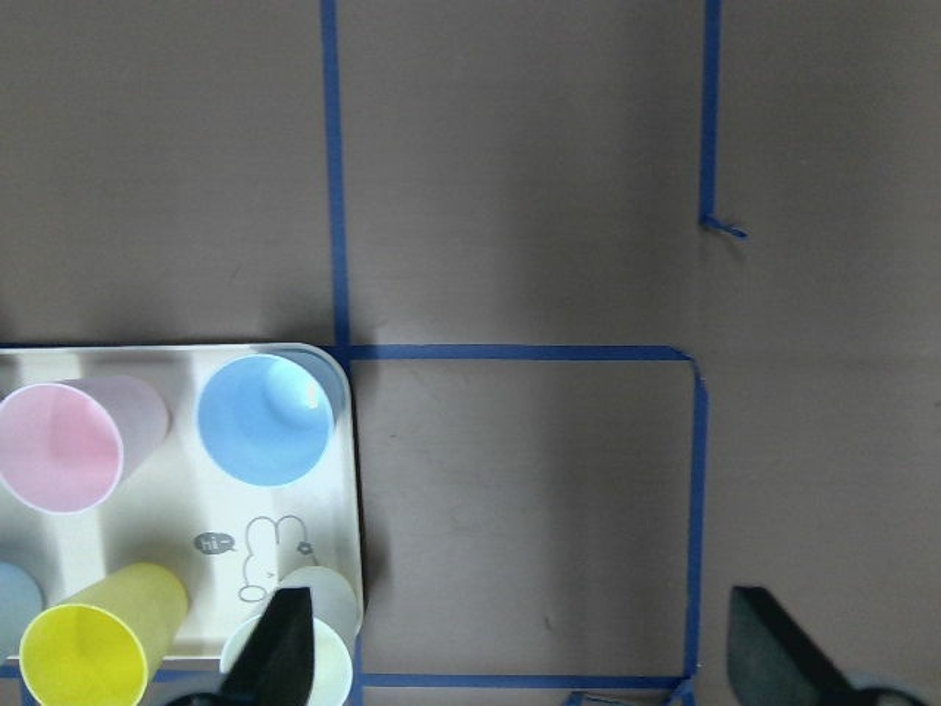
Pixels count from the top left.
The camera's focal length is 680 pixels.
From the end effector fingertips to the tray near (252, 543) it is 37 centimeters.
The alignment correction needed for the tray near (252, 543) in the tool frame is 17 centimeters left and 11 centimeters down.
